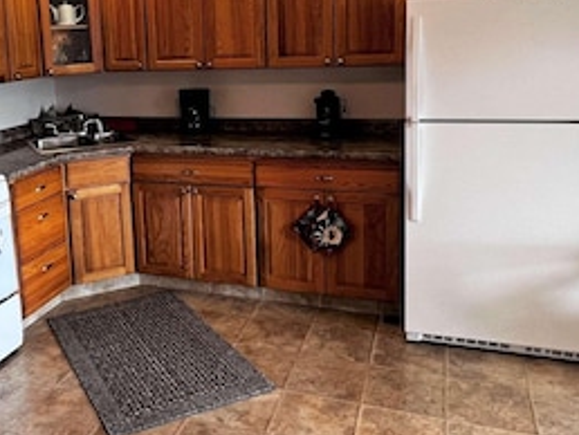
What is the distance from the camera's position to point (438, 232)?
3.25 m

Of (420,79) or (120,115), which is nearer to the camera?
(420,79)

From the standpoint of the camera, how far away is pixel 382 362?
3285 millimetres

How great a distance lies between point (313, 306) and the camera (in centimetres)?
384

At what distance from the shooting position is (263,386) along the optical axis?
3.02 metres

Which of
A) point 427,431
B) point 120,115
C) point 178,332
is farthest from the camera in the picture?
point 120,115

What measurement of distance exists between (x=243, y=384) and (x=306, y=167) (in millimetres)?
1177

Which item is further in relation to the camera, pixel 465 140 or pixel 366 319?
pixel 366 319

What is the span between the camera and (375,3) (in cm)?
347

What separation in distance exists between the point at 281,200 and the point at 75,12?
1729 mm

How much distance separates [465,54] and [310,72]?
46.3 inches

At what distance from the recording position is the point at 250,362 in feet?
10.6

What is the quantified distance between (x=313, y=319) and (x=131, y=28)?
2.01 meters

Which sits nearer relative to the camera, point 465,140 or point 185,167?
point 465,140

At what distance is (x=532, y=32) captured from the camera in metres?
2.90

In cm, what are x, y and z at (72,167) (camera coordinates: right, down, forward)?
(-125, -29, 357)

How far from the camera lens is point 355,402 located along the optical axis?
9.66 feet

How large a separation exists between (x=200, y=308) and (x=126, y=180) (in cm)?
86

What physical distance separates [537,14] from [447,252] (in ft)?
3.73

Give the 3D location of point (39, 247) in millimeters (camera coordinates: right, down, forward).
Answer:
(-1375, 166, 3409)

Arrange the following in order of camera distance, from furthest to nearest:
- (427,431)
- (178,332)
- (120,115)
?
(120,115)
(178,332)
(427,431)

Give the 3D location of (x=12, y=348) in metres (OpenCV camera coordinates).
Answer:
(-1.38, 0.65, 3.12)

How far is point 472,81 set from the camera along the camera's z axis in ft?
9.84
